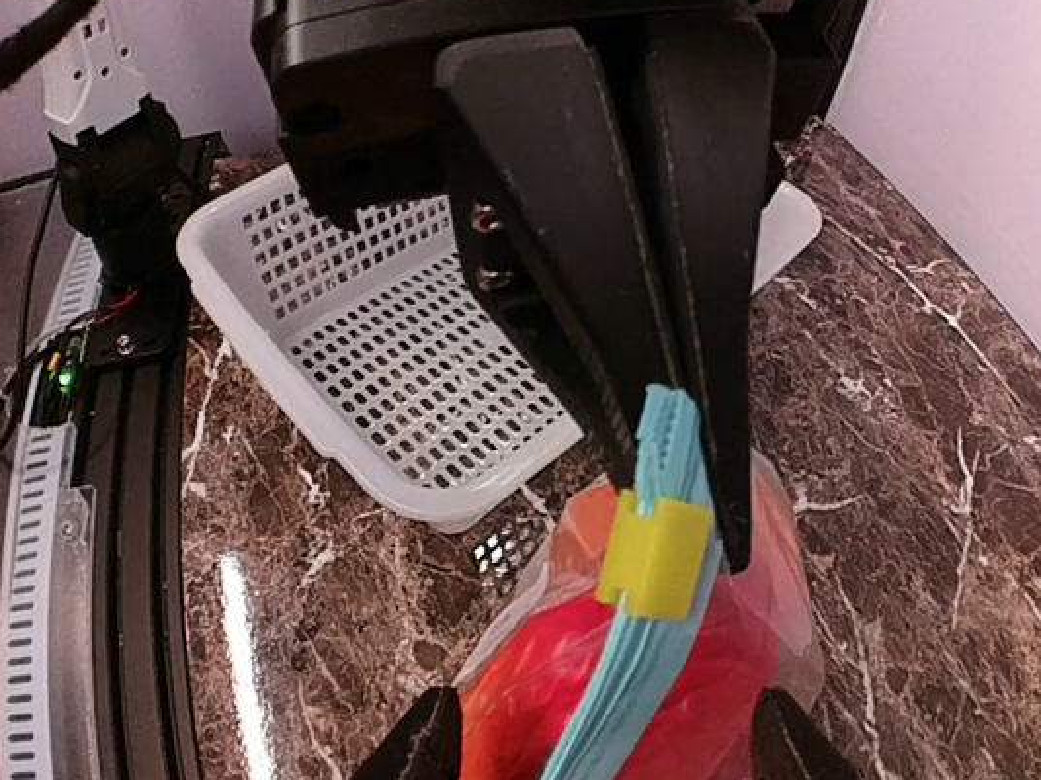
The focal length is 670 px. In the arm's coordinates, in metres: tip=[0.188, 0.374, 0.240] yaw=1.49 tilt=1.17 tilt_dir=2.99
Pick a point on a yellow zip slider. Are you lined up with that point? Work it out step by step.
Yellow zip slider: at (655, 554)
Going straight down, the gripper lands at: (607, 720)
Offset right in the image ≈ 0.000 m
Offset up in the image ≈ 0.012 m
Image right, in the arm's axes = (cos(yaw), sin(yaw)) = (cos(1.49), sin(1.49)) = (0.081, 0.997)
Image up, in the arm's axes = (-sin(yaw), cos(yaw)) = (-0.997, 0.081)
Move = offset right · image right + offset up · image up = 0.000 · (0.081, 0.997) + 0.012 · (-0.997, 0.081) = (-0.012, 0.001) m
New position = tip + move = (0.188, 0.374) + (-0.012, 0.001) = (0.176, 0.375) m
Distance to move = √((-0.012)² + 0.001²) = 0.012 m
Lined up (within 0.02 m)? 0.012 < 0.02, so yes
